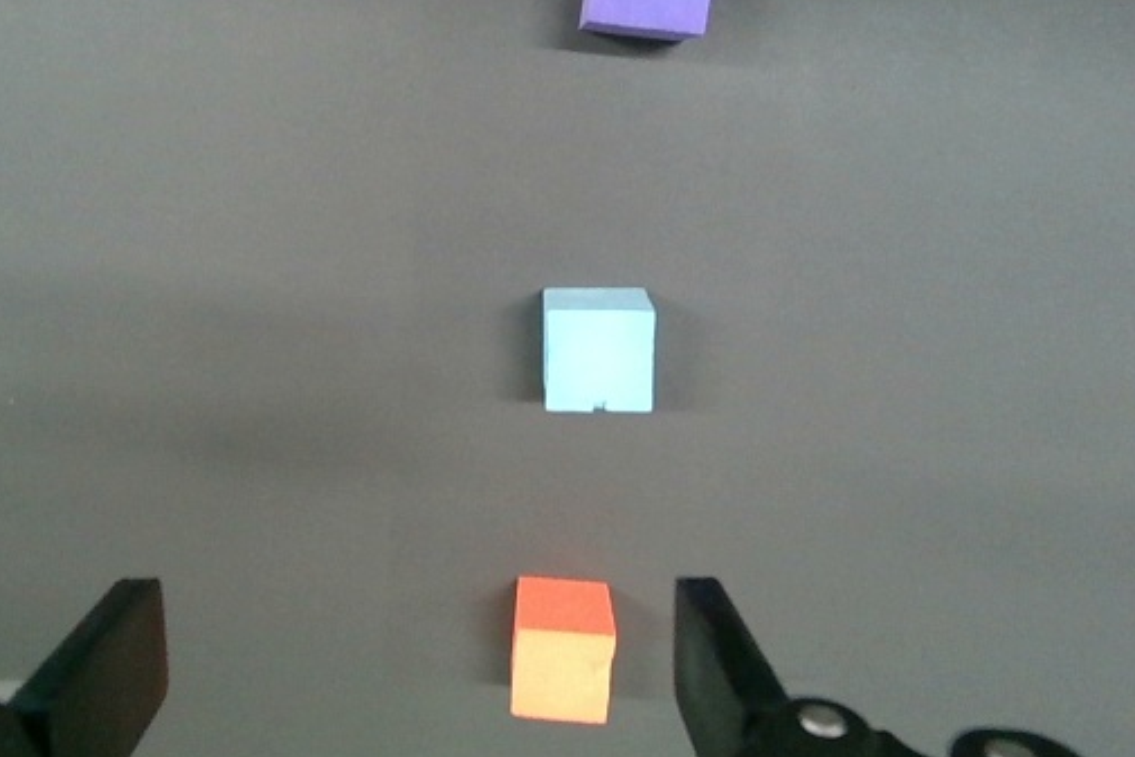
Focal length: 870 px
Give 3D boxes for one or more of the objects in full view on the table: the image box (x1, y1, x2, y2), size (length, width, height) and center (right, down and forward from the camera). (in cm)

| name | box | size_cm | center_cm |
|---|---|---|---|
| light blue cube | [544, 288, 656, 413] | [6.3, 6.1, 5.7] | [1.7, -2.2, 52.6] |
| orange cube | [510, 577, 616, 723] | [6.7, 6.2, 6.1] | [-0.6, 17.1, 58.5] |

